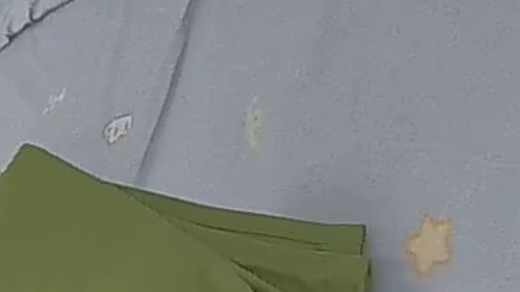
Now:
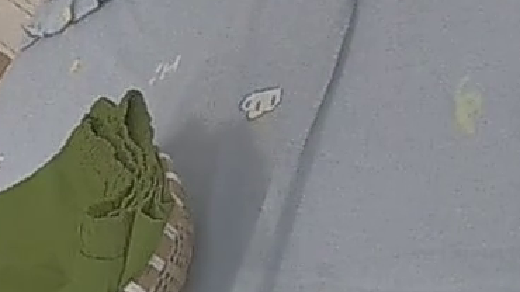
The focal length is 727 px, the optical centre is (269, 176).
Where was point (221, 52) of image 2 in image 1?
[94, 84]
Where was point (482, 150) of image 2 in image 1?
[260, 161]
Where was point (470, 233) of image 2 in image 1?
hidden
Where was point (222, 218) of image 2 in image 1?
hidden
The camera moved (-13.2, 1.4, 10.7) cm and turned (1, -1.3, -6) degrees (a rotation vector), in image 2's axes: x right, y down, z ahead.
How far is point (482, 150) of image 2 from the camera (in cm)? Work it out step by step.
In image 1: (260, 161)
Lens distortion: too large to triangulate
Estimated depth: about 46.5 cm
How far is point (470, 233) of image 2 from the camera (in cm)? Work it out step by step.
In image 1: hidden, so can't triangulate
Estimated depth: about 43.7 cm
